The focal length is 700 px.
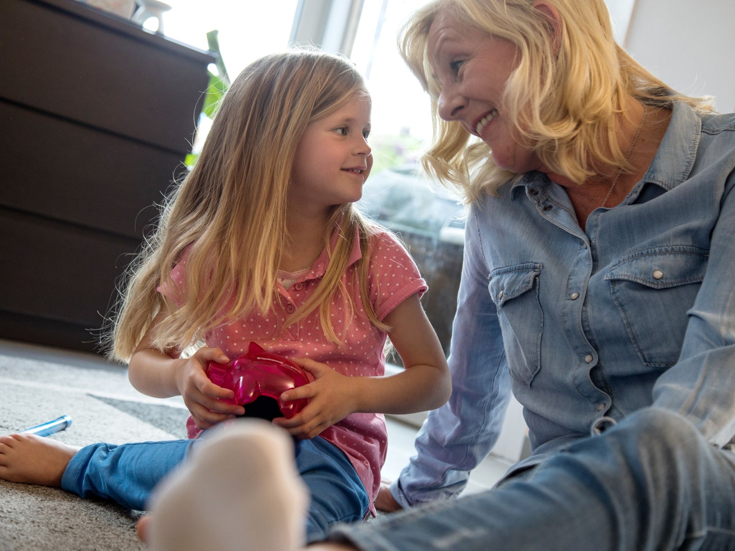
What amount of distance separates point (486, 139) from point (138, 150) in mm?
1247

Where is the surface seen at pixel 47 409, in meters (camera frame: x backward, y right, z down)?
(-1.29, -0.59, 0.25)

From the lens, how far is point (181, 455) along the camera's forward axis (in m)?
0.92

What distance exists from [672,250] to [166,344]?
2.43ft

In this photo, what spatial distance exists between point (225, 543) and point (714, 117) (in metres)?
0.83

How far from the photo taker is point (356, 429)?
3.45 ft

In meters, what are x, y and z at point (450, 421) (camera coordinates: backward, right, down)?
(-1.18, 0.14, 0.25)

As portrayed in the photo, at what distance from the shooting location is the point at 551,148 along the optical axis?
3.15 feet

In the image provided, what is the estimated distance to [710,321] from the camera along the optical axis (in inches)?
27.8

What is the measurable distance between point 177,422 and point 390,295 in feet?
2.18

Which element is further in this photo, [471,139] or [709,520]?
[471,139]

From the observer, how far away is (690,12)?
1419 mm

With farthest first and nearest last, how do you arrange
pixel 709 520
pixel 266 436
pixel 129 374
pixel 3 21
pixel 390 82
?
1. pixel 390 82
2. pixel 3 21
3. pixel 129 374
4. pixel 709 520
5. pixel 266 436

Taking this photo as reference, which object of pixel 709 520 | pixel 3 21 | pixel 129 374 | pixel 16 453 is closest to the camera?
pixel 709 520

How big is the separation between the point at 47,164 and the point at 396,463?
3.92 ft

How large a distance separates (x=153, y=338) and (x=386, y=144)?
4.95 feet

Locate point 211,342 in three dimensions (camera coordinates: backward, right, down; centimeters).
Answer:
(-110, -25, 11)

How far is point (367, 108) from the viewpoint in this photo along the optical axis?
1.14 metres

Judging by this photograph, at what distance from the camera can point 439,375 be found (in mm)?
1063

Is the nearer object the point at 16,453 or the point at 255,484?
the point at 255,484

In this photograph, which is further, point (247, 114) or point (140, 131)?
point (140, 131)

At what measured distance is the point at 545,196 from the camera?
100 cm

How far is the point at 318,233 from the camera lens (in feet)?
3.80
